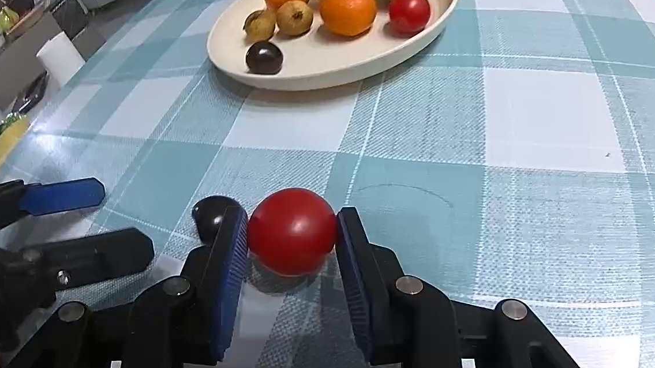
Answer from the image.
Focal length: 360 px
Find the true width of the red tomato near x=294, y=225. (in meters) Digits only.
0.029
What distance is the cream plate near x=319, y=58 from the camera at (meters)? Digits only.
0.243
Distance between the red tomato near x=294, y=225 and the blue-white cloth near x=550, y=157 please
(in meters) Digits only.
0.125
